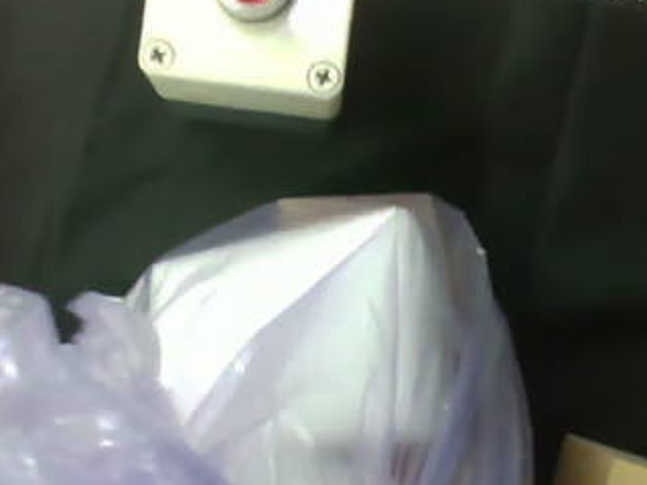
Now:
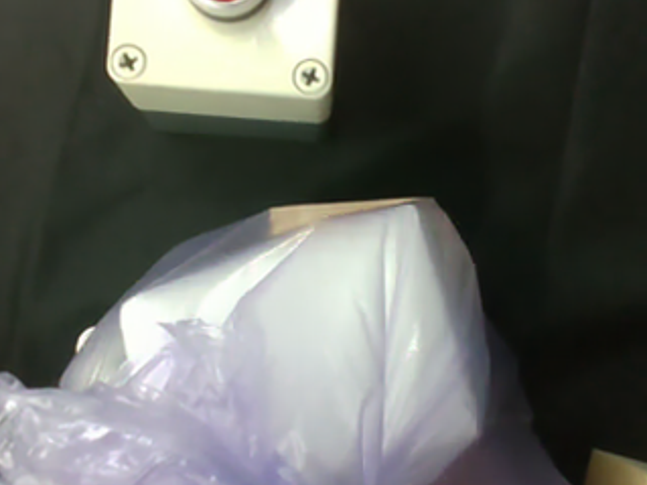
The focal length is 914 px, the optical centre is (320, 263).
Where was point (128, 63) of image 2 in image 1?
[158, 57]
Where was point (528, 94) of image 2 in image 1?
[525, 100]
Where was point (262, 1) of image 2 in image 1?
[284, 5]
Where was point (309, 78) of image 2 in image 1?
[322, 78]
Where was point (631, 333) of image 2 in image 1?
[610, 328]
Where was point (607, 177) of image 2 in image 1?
[595, 181]
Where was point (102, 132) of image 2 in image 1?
[127, 117]
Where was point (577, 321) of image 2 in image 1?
[559, 314]
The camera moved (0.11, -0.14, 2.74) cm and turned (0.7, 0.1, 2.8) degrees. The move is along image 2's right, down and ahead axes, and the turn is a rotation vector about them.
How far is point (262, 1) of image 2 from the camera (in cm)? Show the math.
Same point in image 1: (284, 5)
Lens distortion: small
Without the rotation = (284, 5) rotated by (-0.7, -0.1, -2.8) degrees = (270, 19)
Parallax in y = 19 - 1 = 18 px
Pixels from centre = 19 - 263 = -244 px
Depth = (focal length * move down - pixels from centre * move ahead) / parallax = (914 * (-0.14) - (-244) * 2.74) / 18 = (-127.96 - (-668.56)) / 18 = 540.6 / 18 = 30.0 cm
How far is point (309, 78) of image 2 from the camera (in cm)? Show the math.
Same point in image 1: (322, 78)
Lens distortion: small
Without the rotation = (322, 78) rotated by (-0.7, -0.1, -2.8) degrees = (312, 90)
Parallax in y = 90 - 78 = 12 px
Pixels from centre = 90 - 263 = -173 px
Depth = (focal length * move down - pixels from centre * move ahead) / parallax = (914 * (-0.14) - (-173) * 2.74) / 12 = (-127.96 - (-474.02)) / 12 = 346.06 / 12 = 28.8 cm
